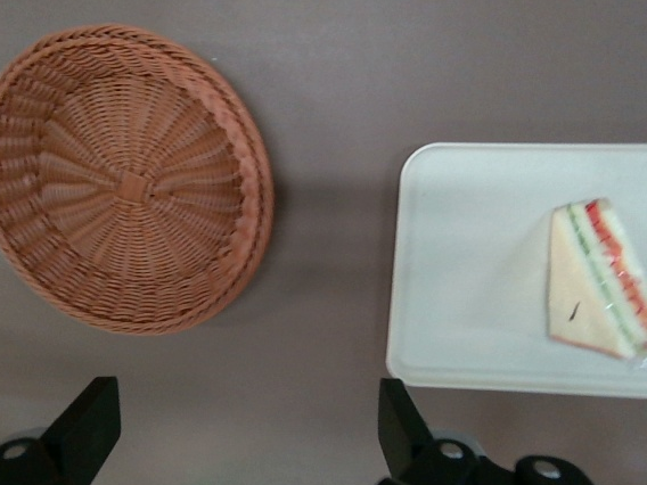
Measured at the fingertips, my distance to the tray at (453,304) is 35.9 centimetres.
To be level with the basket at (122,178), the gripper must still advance 30.6 centimetres.
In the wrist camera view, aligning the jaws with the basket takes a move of 15.4 centimetres left and 6.8 centimetres up.
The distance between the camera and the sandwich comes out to 38.5 centimetres.
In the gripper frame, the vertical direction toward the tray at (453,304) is down.
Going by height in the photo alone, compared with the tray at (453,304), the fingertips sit lower.
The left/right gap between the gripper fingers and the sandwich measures 28.6 centimetres right.
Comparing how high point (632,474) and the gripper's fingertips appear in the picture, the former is lower.
